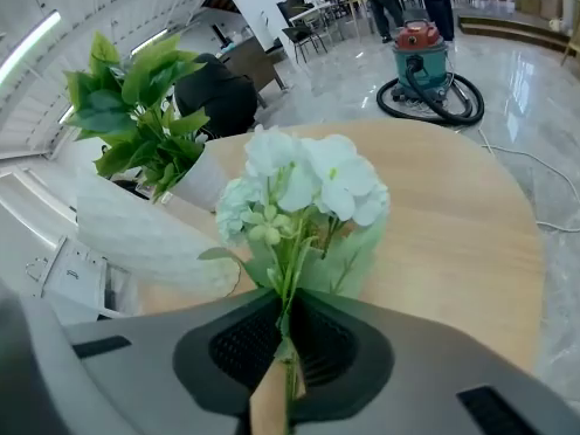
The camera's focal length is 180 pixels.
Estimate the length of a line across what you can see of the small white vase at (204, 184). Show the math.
Physical span ~ 8.0 cm
Edges: (189, 202), (220, 166)
Span in pixels = sqrt((220 - 189)**2 + (202 - 166)**2) = 48 px
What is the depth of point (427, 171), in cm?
17.9
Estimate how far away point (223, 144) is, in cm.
52.1
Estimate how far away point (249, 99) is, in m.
1.406
